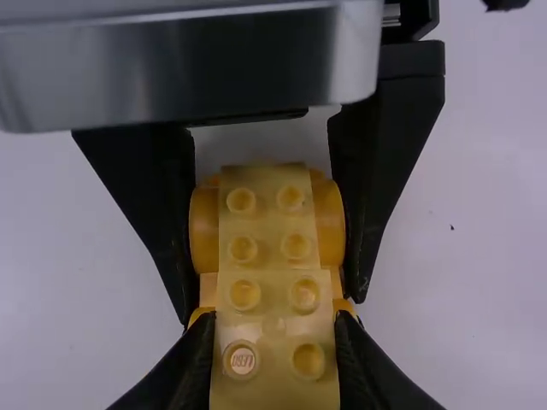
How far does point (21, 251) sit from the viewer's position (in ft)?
0.467

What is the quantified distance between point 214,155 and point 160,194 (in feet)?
0.233

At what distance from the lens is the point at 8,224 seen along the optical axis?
0.483 feet

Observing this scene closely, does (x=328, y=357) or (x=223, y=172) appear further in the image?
(x=223, y=172)

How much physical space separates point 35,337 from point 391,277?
0.475ft

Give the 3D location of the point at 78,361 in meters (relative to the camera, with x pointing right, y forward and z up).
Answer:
(-0.074, 0.126, -0.058)

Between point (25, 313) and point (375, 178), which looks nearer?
point (375, 178)

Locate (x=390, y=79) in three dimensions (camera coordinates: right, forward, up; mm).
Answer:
(30, 87, 34)

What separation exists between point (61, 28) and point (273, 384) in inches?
3.26

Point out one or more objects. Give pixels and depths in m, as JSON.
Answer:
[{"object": "four-stud yellow block", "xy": [274, 335], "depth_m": 0.086}]

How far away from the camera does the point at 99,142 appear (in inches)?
3.48

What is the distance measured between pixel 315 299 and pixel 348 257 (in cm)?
3.5

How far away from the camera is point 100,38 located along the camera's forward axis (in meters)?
0.049

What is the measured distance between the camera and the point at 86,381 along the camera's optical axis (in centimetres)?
12.3

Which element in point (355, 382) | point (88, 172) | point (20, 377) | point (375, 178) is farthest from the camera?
point (88, 172)

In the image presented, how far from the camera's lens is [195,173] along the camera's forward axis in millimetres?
161

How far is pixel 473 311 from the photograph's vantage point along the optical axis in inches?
5.42

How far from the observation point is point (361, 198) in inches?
4.18
